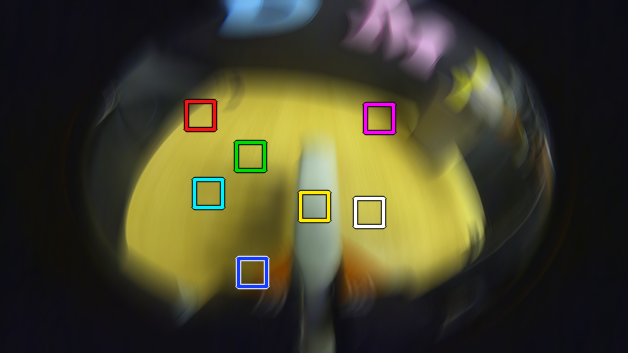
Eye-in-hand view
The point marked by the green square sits twenty-eight centimetres from the camera.
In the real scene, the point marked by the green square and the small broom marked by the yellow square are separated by twenty-two centimetres, point to point.
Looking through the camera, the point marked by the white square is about twenty-six centimetres away.
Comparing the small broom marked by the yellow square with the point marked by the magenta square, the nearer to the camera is the small broom marked by the yellow square.
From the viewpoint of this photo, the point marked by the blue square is seventeen centimetres away.
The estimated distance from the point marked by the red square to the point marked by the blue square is forty-four centimetres.
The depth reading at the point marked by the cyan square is twenty-two centimetres.
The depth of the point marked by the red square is thirty-two centimetres.
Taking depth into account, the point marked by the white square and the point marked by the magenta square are thirty-nine centimetres apart.
